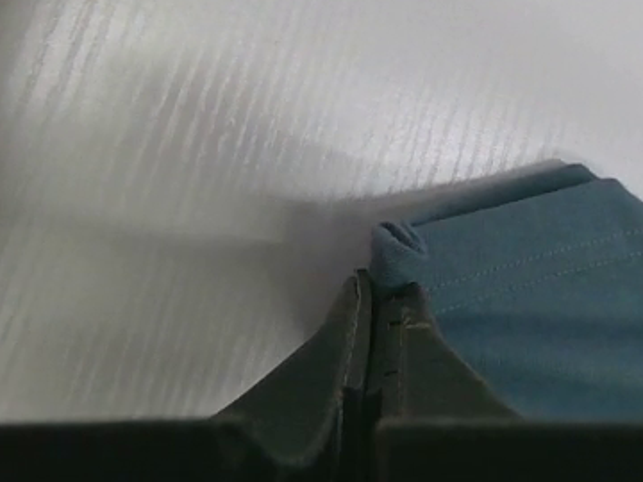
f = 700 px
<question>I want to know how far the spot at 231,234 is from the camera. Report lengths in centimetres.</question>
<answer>16.4 cm.</answer>
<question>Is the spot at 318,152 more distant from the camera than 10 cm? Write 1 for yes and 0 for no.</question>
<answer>1</answer>
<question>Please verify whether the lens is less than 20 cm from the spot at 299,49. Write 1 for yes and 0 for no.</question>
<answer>1</answer>
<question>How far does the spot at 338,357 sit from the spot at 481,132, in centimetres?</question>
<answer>It's about 9.5 cm.</answer>
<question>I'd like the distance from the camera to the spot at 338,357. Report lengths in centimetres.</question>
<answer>Around 9.9 cm.</answer>
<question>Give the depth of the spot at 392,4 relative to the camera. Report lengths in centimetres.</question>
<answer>16.4 cm or so.</answer>
